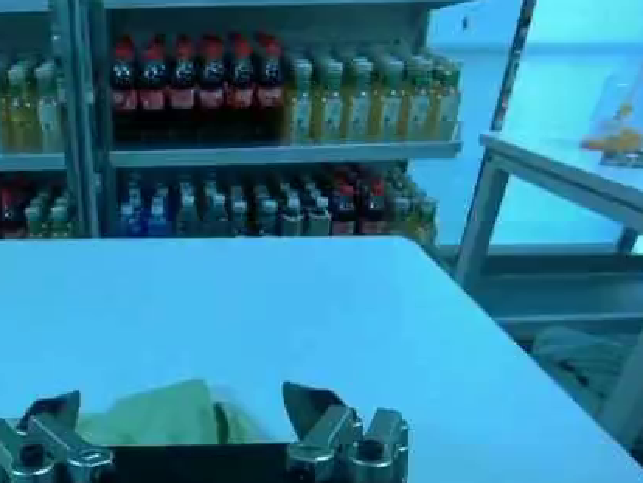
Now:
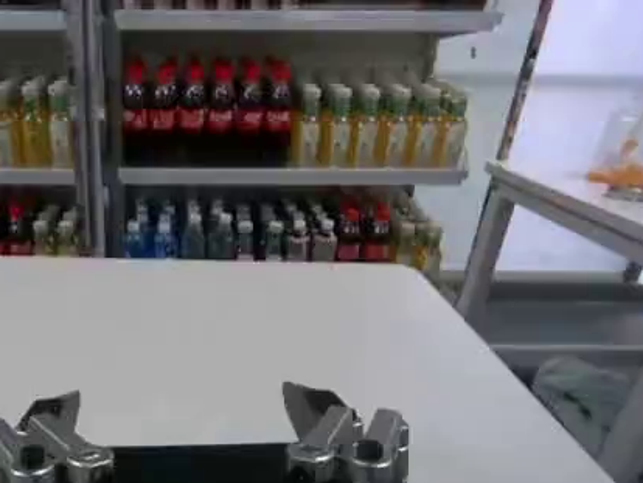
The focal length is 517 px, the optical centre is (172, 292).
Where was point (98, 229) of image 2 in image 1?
[92, 214]
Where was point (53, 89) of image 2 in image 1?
[40, 72]
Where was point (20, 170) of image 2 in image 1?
[10, 156]
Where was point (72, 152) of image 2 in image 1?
[61, 137]
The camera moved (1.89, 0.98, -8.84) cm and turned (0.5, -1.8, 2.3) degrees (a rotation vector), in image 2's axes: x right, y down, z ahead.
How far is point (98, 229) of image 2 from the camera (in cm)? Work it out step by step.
Same point in image 1: (92, 214)
Lens distortion: small
Without the rotation = (92, 214) rotated by (-0.5, 1.8, -2.3) degrees = (106, 222)
Parallax in x = 106 − 98 = 8 px, too small to triangulate
Estimated depth ≈ 130.2 cm
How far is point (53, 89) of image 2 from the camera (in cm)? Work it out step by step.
Same point in image 1: (40, 72)
Lens distortion: small
Without the rotation = (40, 72) rotated by (-0.5, 1.8, -2.3) degrees = (49, 84)
Parallax in y = 84 − 89 = -5 px, too small to triangulate
Estimated depth ≈ 127.9 cm
